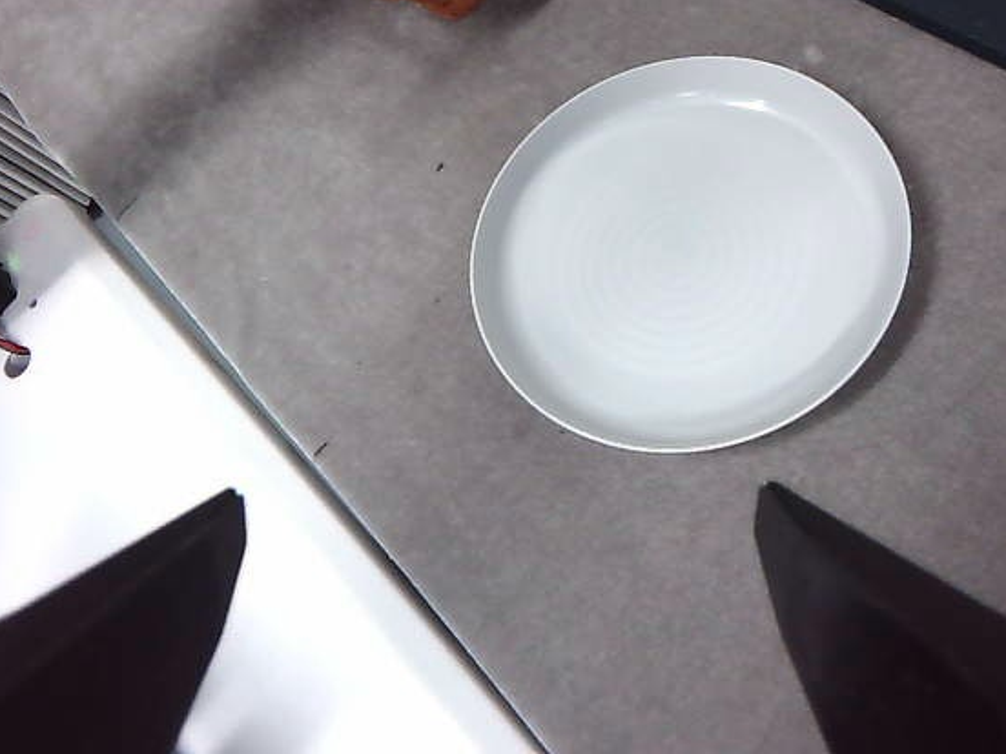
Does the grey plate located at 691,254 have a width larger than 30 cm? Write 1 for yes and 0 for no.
0
